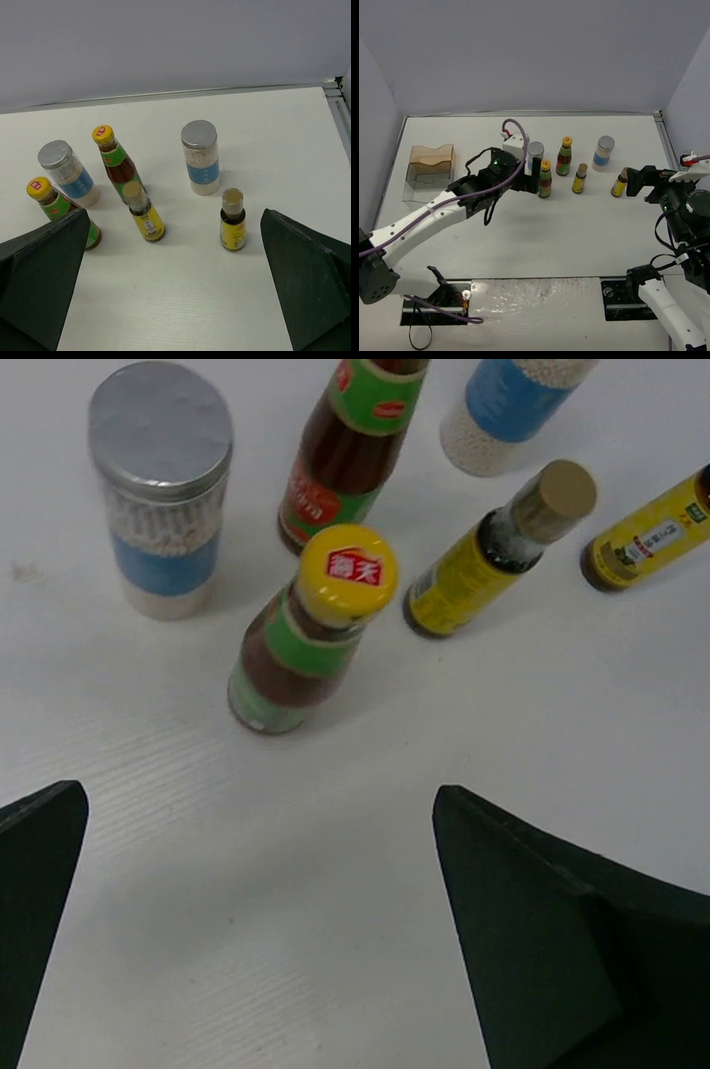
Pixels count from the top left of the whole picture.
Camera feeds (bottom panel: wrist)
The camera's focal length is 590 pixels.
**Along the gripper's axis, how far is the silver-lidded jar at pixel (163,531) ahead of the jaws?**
about 151mm

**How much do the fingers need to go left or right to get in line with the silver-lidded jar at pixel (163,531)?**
48mm to the left

